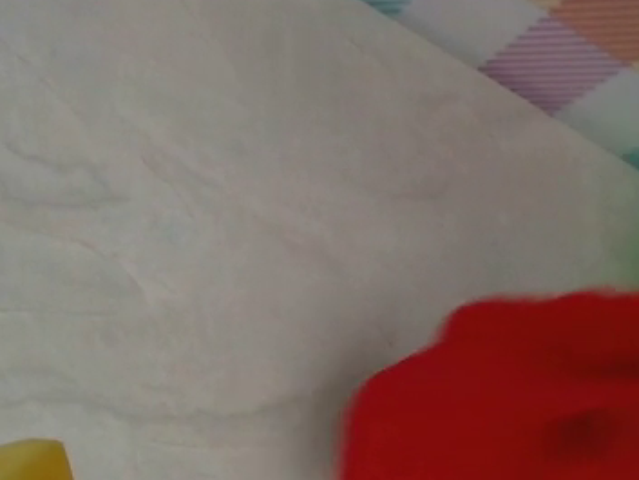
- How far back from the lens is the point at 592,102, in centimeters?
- ~59.5 cm
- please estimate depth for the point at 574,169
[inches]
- ~23.8 in
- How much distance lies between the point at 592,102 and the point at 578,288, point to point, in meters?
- ~0.164 m
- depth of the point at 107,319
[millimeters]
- ~390 mm
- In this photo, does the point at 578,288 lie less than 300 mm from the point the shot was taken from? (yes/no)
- No
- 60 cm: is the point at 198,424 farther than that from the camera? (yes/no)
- No
